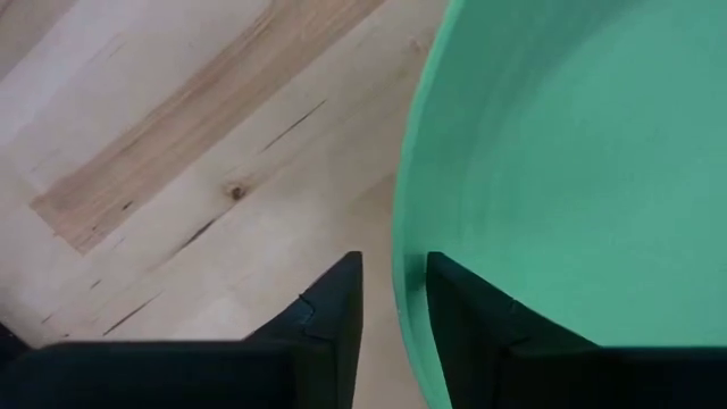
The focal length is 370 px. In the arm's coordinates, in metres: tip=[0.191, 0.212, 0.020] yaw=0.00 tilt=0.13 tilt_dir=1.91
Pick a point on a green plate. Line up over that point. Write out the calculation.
Green plate: at (568, 170)
Spot straight below the gripper: (400, 271)
Error right in the picture ≈ 0.054 m
Error up in the picture ≈ 0.028 m
Picture right, in the arm's axes = (cos(yaw), sin(yaw)) = (cos(0.00), sin(0.00)) = (1.000, 0.000)
Picture up, in the arm's axes = (-sin(yaw), cos(yaw)) = (0.000, 1.000)
Move = error right * picture right + error up * picture up = 0.054 * (1.000, 0.000) + 0.028 * (0.000, 1.000) = (0.054, 0.028) m
Target = tip + move = (0.191, 0.212) + (0.054, 0.028) = (0.245, 0.240) m
Distance to move = sqrt(0.054^2 + 0.028^2) = 0.061 m
Already lined up (within 0.02 m)? 0.061 >= 0.02, so no
